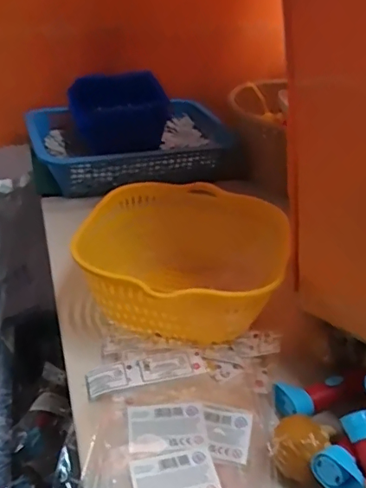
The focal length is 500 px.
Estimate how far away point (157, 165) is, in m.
0.708
